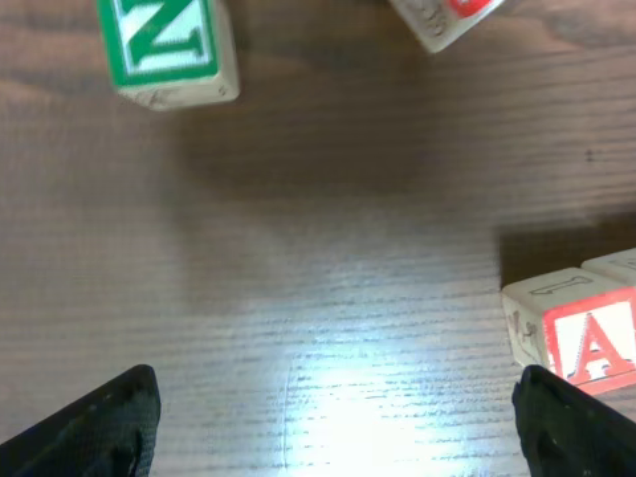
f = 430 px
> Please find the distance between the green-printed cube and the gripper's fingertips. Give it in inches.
3.9
